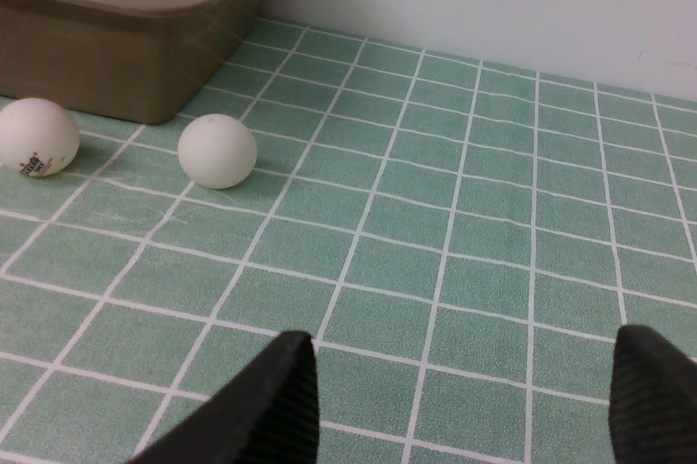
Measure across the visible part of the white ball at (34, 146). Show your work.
True size ≈ 3.9 cm
Opposite edges: (34, 98), (34, 175)
Size in pixels = 175 - 98 = 77 px
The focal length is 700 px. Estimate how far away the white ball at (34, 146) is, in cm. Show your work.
Distance = focal length × true size / size in pixels = 700 × 3.9 / 77 = 35.5 cm
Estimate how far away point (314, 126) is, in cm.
45.9
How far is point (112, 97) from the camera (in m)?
0.410
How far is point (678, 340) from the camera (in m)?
0.352
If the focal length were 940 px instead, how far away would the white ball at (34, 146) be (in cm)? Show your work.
Distance = focal length × true size / size in pixels = 940 × 3.9 / 77 = 47.6 cm
